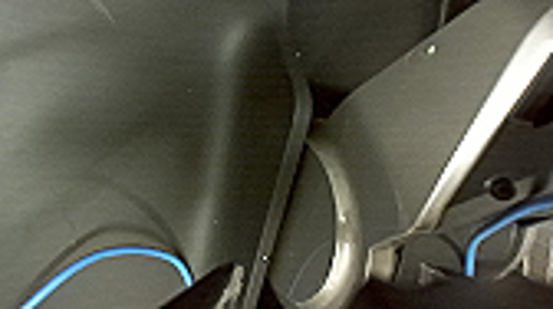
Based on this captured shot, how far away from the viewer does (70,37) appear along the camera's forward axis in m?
0.138

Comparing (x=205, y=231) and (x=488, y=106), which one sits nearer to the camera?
(x=488, y=106)

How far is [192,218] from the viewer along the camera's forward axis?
19.0 cm

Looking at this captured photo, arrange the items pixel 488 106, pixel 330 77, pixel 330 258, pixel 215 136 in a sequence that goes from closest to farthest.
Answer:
pixel 488 106, pixel 330 258, pixel 215 136, pixel 330 77

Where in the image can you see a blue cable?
[106, 254]

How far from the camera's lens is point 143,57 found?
15.3 centimetres

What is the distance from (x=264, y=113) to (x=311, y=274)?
92 mm

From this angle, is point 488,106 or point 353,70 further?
point 353,70

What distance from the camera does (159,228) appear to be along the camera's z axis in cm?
18.3

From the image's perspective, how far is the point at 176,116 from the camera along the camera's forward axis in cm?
16.8

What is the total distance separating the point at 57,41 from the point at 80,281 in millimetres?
130

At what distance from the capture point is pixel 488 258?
199 mm

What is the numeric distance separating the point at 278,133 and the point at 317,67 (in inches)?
3.98

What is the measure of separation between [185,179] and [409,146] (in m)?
0.126

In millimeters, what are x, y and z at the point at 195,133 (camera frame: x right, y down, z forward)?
(-45, -18, 175)

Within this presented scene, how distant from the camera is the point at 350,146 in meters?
0.155

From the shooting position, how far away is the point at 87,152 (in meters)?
0.153

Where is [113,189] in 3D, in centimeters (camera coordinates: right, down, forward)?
(-8.9, 1.5, 16.4)
